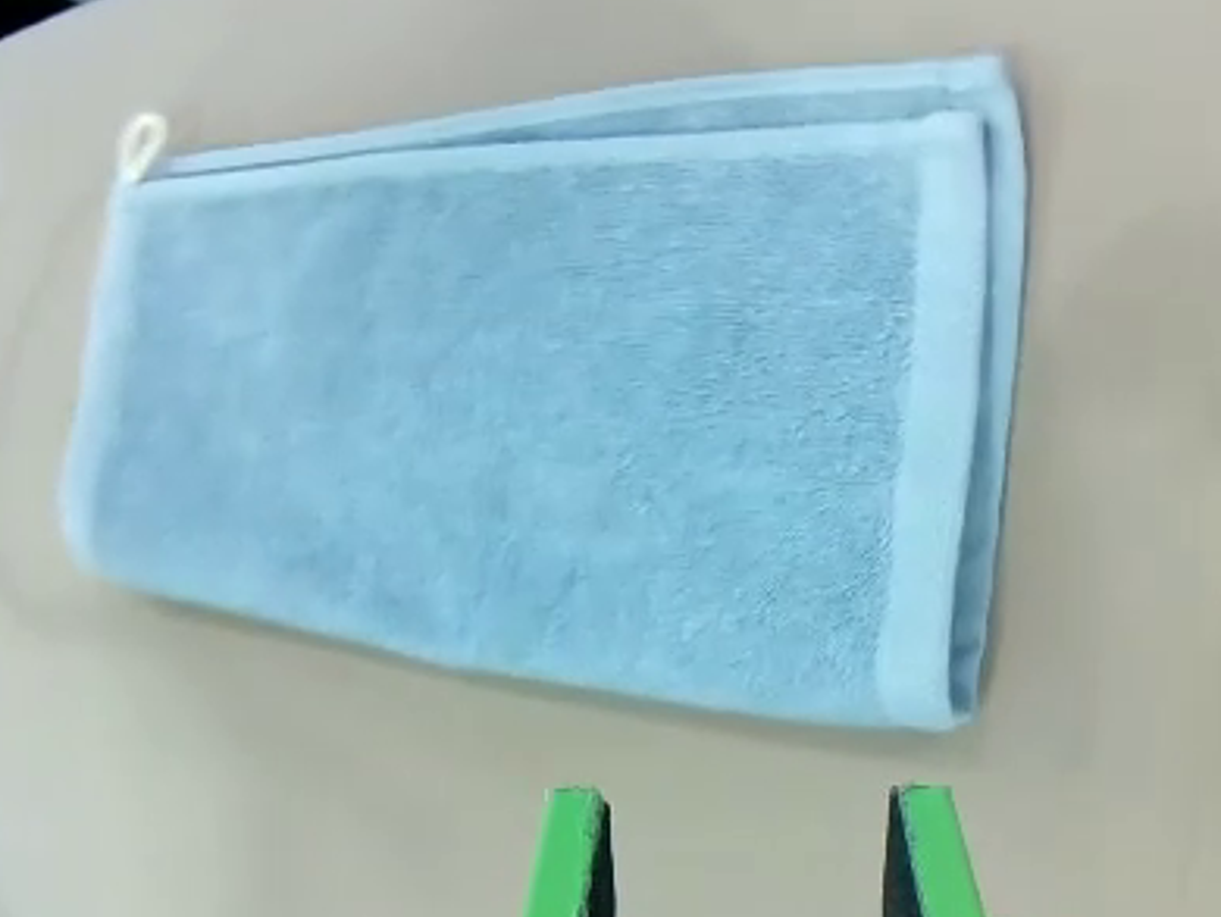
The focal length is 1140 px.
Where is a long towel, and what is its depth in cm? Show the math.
Location: (546, 392)
Edge pixels: (514, 674), (573, 98)
Apparent span = √((573 − 514)² + (674 − 98)²) = 579 px
Physical span ≈ 17.9 cm
Depth = focal length × physical span / apparent span = 1140 × 17.9 / 579 = 35.2 cm
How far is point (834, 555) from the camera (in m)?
0.296
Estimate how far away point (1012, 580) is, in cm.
28.0
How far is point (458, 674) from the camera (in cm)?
36.1
